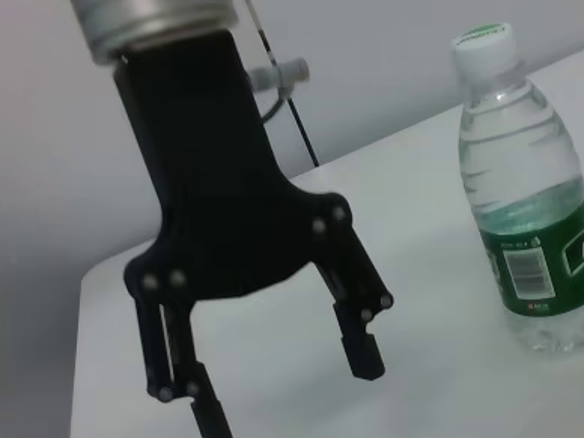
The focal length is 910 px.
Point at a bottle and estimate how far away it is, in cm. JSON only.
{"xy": [521, 176], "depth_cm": 45.3}
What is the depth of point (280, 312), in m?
0.65
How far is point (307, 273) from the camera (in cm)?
68.7
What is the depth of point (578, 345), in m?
0.50
